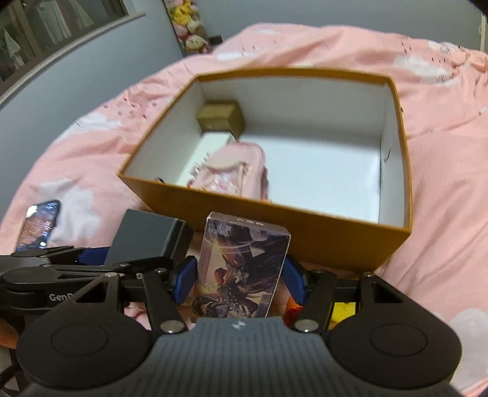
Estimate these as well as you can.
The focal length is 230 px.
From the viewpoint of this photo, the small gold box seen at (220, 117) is 33 centimetres away.
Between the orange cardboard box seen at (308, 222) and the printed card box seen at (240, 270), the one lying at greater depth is the orange cardboard box.
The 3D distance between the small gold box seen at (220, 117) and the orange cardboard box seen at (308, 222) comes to 24 centimetres.
